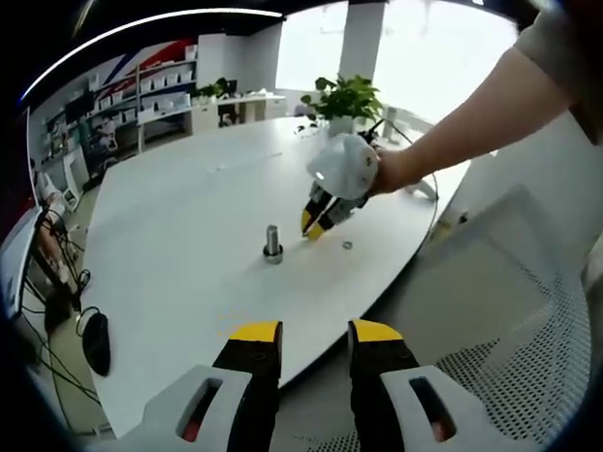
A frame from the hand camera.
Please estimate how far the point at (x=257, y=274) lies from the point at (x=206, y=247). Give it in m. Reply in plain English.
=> The distance of the point at (x=257, y=274) from the point at (x=206, y=247) is about 0.120 m.
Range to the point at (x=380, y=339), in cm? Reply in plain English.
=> The point at (x=380, y=339) appears at a camera distance of 7.8 cm.
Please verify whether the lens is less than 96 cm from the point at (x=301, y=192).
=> Yep.
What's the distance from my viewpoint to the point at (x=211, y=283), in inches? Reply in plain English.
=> The distance from the camera to the point at (x=211, y=283) is 12.0 in.
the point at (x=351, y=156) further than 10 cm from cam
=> Yep.
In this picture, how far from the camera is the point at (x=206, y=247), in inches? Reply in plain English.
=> From where the picture was taken, the point at (x=206, y=247) is about 14.3 in away.
